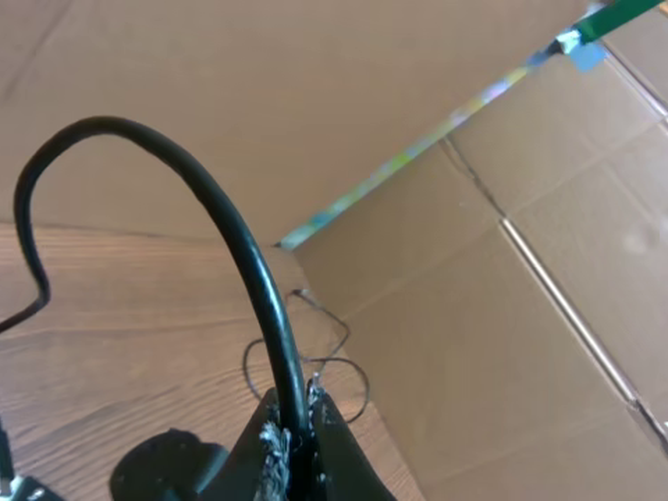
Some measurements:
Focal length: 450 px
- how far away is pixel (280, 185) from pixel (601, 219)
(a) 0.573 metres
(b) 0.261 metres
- a
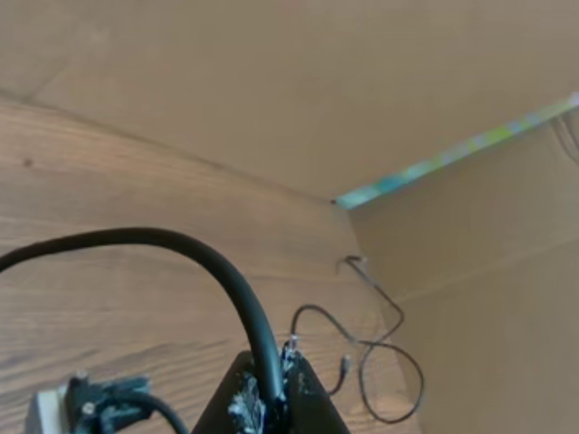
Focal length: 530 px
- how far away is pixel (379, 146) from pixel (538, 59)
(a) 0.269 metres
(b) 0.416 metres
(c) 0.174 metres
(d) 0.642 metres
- a
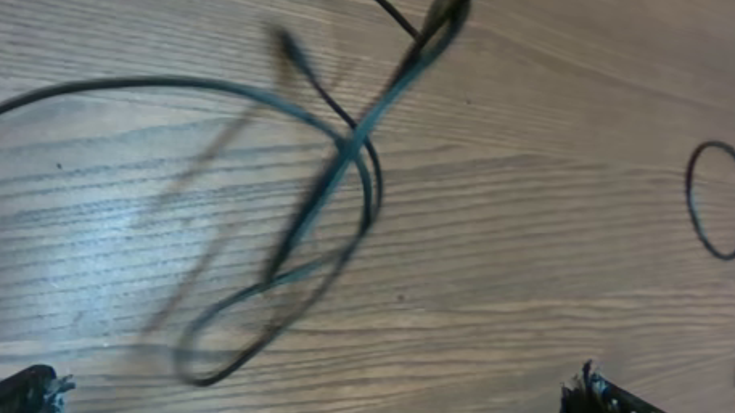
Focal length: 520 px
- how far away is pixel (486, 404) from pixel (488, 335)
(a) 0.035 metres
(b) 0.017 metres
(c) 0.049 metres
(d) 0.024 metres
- c
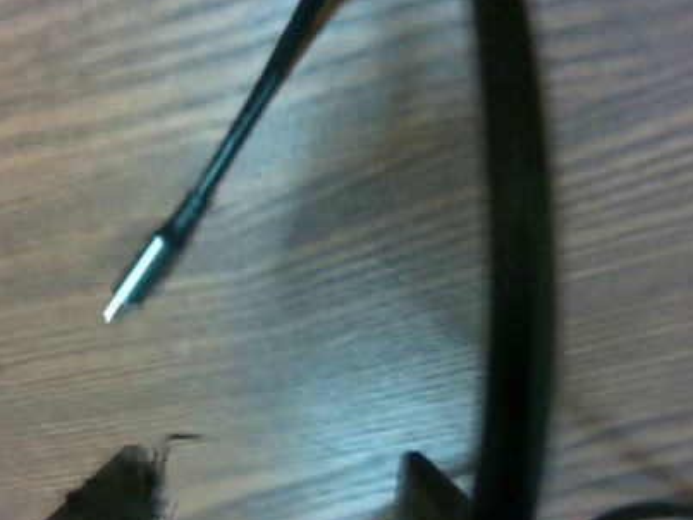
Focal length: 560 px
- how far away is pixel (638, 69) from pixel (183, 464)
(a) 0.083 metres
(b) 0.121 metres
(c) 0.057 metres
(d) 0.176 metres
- d
